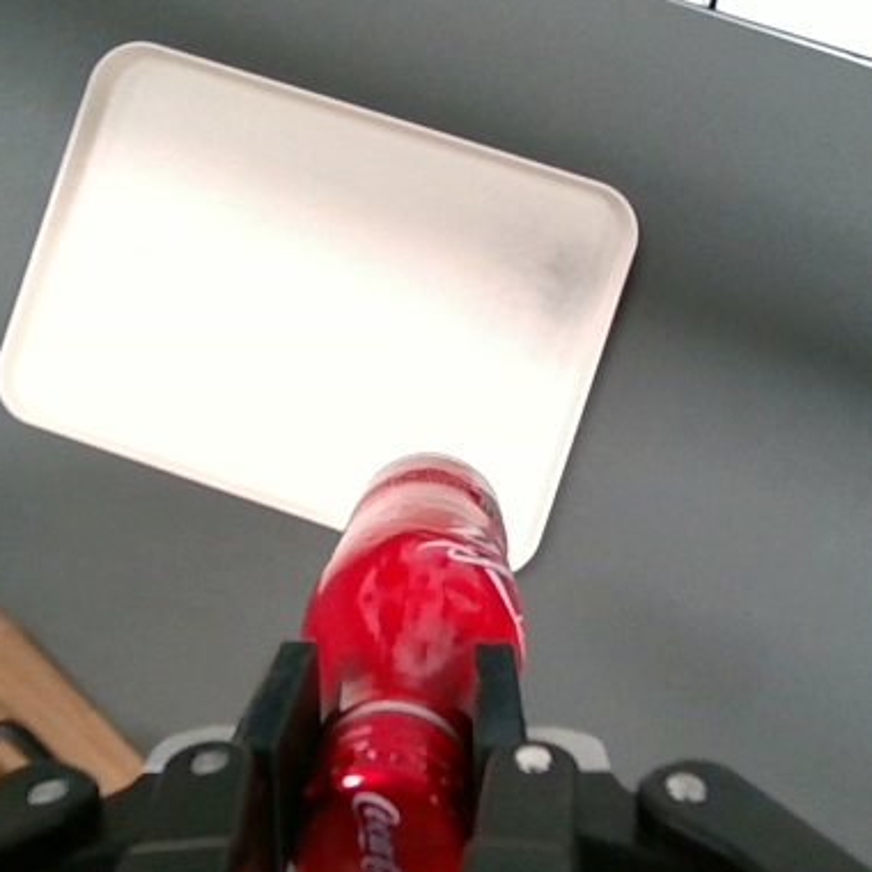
What is the longest measurement of the cream-white rectangular tray?
[A] 0.19 metres
[B] 0.27 metres
[C] 0.39 metres
[D] 0.55 metres
C

The cream-white rectangular tray — how wide is it in reality?
[A] 0.39 metres
[B] 0.18 metres
[C] 0.27 metres
[D] 0.57 metres
C

What's the z-distance of the coke bottle from the camera?
[A] 0.08 metres
[B] 0.17 metres
B

i need the depth for the cream-white rectangular tray
[A] 0.16 metres
[B] 0.31 metres
[C] 0.59 metres
[D] 1.13 metres
C

